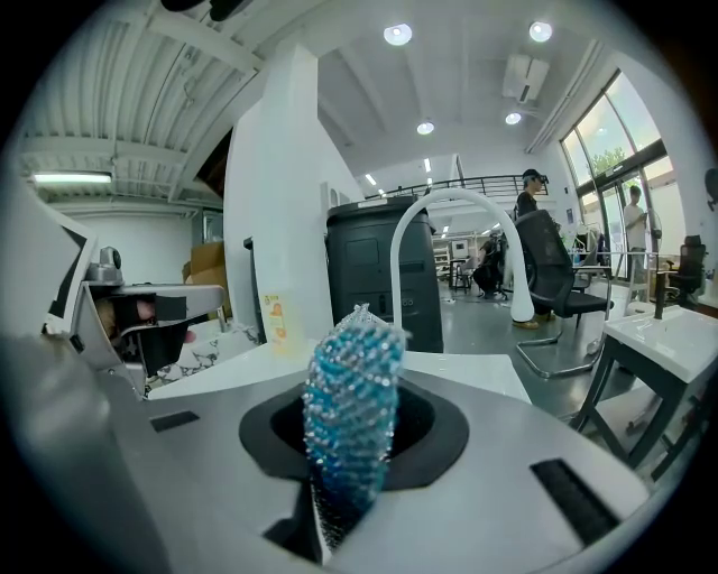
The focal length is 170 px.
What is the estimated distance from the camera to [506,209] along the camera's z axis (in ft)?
12.215

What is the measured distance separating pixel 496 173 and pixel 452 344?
18.165ft

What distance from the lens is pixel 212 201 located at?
7.172ft

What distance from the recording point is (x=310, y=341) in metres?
0.535

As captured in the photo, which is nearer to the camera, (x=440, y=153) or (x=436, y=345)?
(x=436, y=345)

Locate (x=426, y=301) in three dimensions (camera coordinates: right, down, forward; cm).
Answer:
(31.2, 7.7, 75.0)

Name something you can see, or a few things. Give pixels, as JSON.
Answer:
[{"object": "scrubber", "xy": [352, 399]}]

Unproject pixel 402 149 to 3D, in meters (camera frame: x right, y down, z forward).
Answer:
(1.308, -4.105, 4.289)

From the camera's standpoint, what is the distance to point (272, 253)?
58.2 centimetres

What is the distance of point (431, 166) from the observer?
443.1 cm

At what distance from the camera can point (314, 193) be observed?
0.716 metres

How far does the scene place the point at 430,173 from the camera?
4.643 meters

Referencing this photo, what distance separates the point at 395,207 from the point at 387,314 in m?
0.485

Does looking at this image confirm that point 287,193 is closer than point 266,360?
No

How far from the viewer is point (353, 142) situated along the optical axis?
430.4 cm

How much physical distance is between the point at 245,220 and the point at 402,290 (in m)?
1.295

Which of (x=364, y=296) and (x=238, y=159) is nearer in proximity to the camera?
(x=364, y=296)

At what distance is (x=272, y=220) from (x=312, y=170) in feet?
1.105
